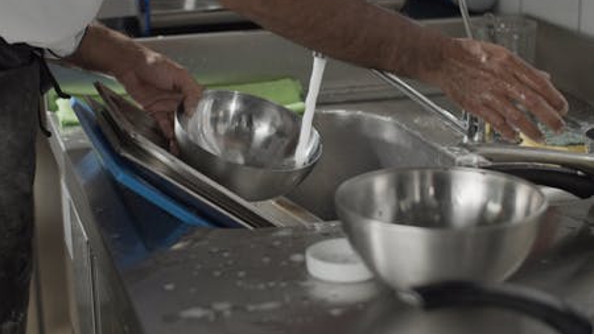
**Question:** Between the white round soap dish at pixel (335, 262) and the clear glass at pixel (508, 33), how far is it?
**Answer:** 119 centimetres.

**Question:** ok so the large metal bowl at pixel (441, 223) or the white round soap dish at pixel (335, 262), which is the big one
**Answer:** The large metal bowl.

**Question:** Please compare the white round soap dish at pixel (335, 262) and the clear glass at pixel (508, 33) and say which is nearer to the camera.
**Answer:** The white round soap dish.

